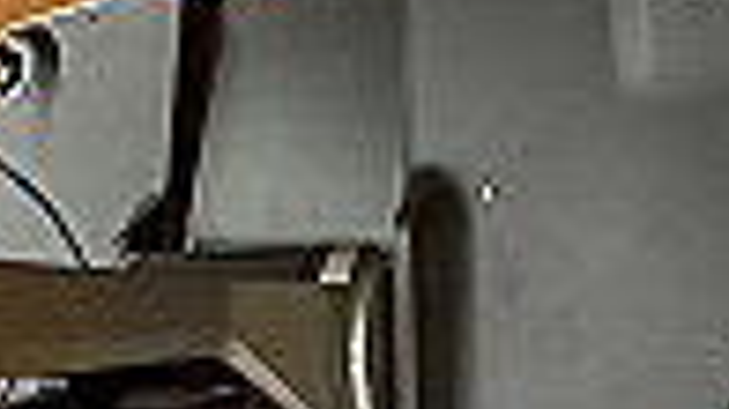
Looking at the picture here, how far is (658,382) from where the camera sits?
1.211 ft

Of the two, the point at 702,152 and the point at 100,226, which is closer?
the point at 702,152

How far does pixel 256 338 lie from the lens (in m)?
0.282

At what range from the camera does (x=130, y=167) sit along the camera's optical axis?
1.716ft

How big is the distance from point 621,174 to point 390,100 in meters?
0.172

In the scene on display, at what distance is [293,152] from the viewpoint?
52.4 cm

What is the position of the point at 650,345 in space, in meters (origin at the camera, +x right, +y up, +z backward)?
(0.156, -0.078, -0.375)

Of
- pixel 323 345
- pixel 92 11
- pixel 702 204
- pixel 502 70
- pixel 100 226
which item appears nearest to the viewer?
pixel 323 345

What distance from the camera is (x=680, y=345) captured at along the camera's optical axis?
371mm

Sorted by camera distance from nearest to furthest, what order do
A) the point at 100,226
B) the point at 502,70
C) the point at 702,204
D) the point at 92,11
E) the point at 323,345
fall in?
the point at 323,345 < the point at 702,204 < the point at 502,70 < the point at 100,226 < the point at 92,11

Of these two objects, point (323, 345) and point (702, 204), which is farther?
point (702, 204)

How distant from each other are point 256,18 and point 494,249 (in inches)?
11.55

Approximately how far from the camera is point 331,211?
497 millimetres

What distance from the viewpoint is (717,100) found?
0.399m

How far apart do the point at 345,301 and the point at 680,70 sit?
0.239 m

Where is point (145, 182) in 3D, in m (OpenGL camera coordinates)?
(-0.170, 0.017, -0.514)

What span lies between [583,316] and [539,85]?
0.144 m

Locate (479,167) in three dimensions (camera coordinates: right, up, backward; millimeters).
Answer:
(71, 23, -425)

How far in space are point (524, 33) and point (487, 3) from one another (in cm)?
3.3

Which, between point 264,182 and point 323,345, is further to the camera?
point 264,182

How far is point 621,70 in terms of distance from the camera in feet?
1.374

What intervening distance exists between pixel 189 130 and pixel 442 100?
0.212 metres

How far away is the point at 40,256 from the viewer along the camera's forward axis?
1.730 ft
